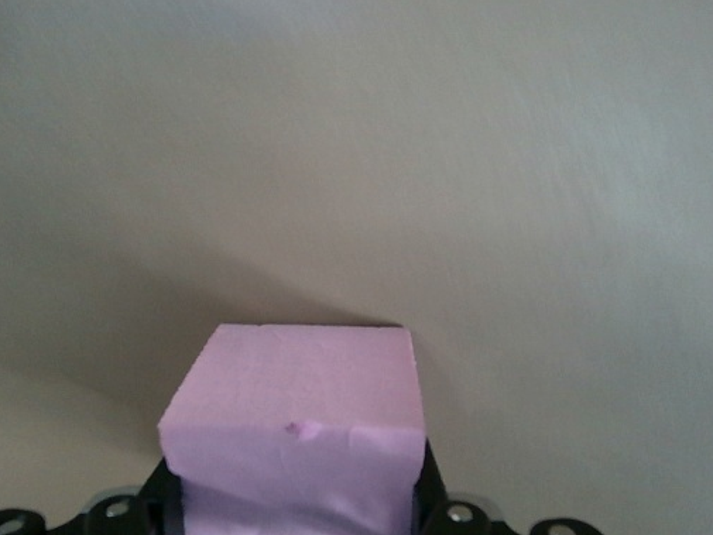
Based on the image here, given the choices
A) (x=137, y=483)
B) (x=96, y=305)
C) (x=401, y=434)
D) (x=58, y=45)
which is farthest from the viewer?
(x=137, y=483)

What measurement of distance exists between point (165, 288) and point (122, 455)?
67 mm

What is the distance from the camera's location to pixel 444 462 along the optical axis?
0.636 feet

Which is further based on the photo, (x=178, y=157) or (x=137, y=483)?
(x=137, y=483)

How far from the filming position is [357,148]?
0.16 metres

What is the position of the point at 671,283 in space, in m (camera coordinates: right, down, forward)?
(0.100, 0.005, 0.177)

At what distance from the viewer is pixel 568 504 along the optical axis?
0.20 m

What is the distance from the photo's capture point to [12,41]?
0.498 ft

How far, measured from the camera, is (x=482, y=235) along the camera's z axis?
0.560 feet

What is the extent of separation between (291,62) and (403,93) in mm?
33

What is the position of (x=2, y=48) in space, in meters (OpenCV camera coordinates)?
(-0.101, -0.063, 0.152)

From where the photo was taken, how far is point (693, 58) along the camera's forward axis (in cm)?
15.7

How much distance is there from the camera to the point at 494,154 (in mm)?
164

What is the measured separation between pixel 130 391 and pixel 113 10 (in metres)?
0.12

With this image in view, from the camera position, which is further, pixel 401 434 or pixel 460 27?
pixel 460 27

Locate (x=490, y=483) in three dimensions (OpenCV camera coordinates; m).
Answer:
(0.048, 0.078, 0.197)

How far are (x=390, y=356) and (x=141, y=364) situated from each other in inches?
3.39

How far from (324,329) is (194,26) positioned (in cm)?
9.7

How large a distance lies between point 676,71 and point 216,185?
0.14m

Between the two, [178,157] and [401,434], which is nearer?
[401,434]

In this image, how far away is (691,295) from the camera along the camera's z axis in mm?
178

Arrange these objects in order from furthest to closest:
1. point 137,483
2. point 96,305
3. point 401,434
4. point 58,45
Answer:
1. point 137,483
2. point 96,305
3. point 58,45
4. point 401,434

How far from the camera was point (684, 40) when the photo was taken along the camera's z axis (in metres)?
0.16
